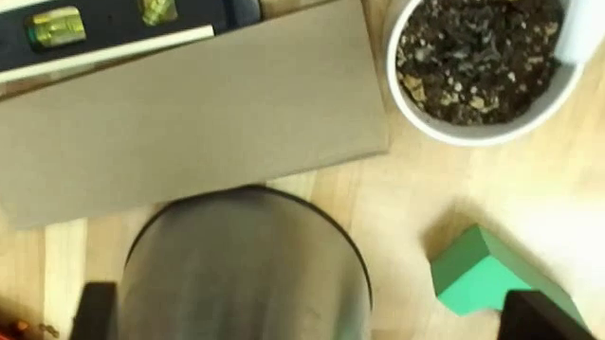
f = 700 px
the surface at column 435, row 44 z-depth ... 35 cm.
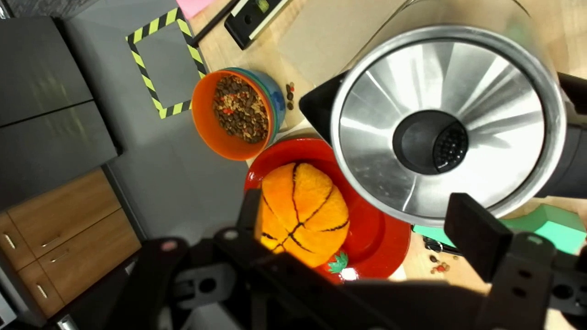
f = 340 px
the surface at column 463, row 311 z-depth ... 8 cm.
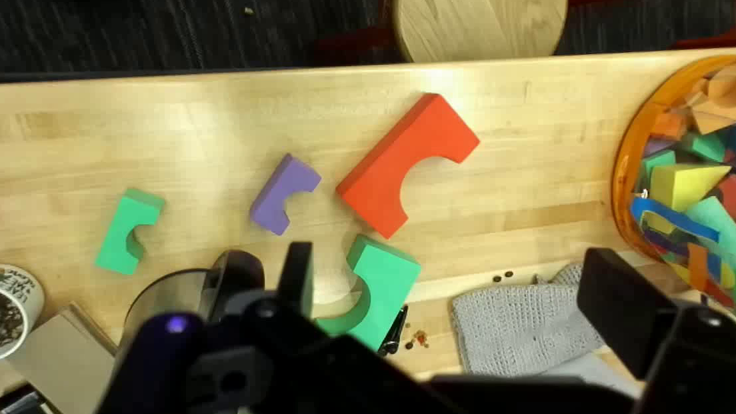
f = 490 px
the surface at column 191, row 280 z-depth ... 52 cm.
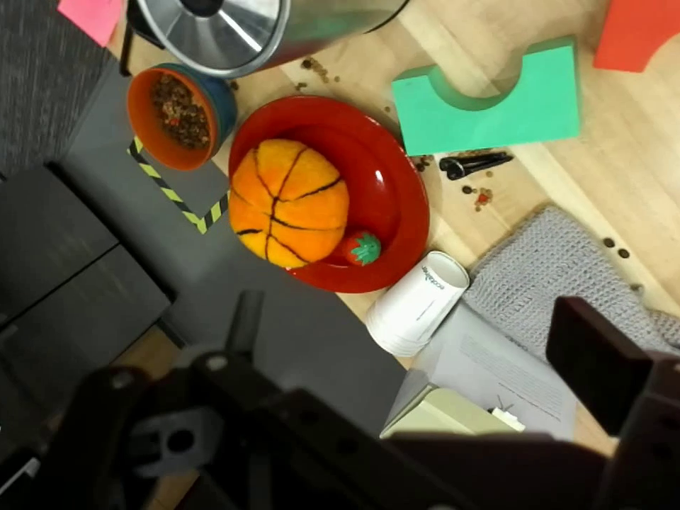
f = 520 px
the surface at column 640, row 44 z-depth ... 40 cm.
